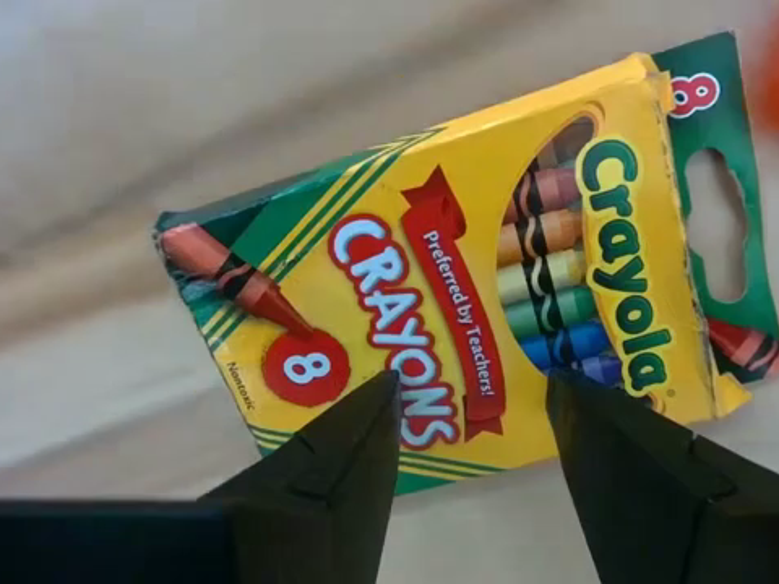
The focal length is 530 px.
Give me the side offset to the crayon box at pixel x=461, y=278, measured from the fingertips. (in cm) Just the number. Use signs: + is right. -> -0.5
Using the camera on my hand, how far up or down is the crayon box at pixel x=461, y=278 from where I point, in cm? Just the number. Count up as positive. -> 2.7
